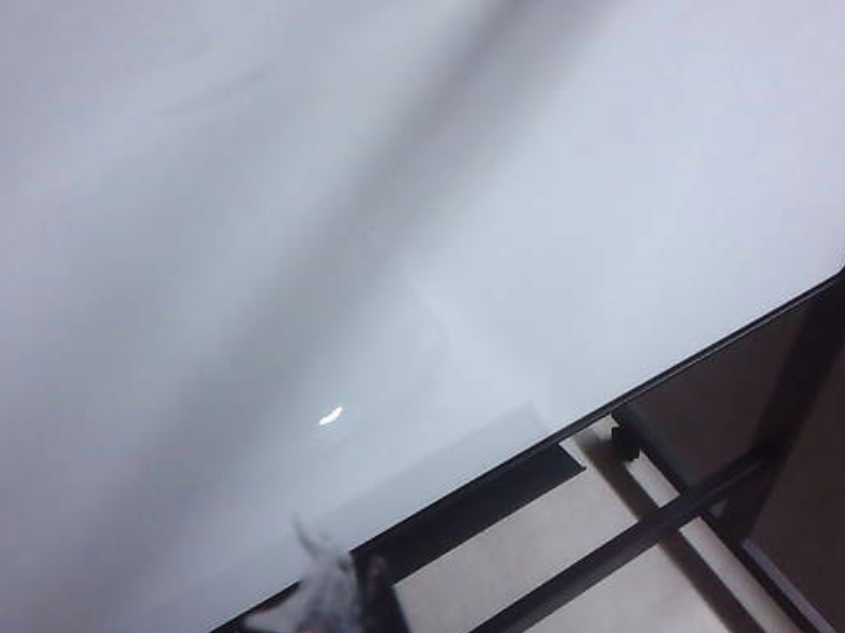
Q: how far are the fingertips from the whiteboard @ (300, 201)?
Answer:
Around 9.7 inches to the whiteboard.
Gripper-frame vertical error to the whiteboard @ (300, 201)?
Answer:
Go 1.8 inches down.
